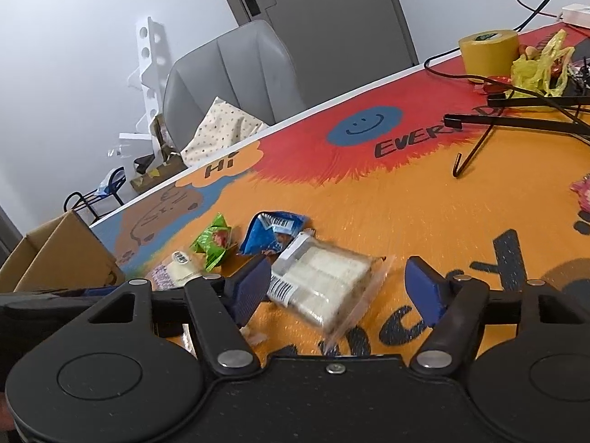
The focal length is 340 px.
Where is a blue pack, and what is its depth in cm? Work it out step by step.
Pixel: (271, 231)
Edge pixels: (245, 233), (300, 232)
Span in pixels = sqrt((300 - 245)^2 + (233 - 232)^2) = 55 px
Actual span ≈ 4.4 cm
Depth = focal length * actual span / span in pixels = 340 * 4.4 / 55 = 27.2 cm
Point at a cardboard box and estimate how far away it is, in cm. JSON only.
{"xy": [62, 253], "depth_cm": 23.9}
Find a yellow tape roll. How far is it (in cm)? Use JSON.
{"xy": [488, 52], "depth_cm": 35.4}
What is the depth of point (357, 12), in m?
1.754
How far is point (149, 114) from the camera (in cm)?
169.5
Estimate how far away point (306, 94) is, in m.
0.945
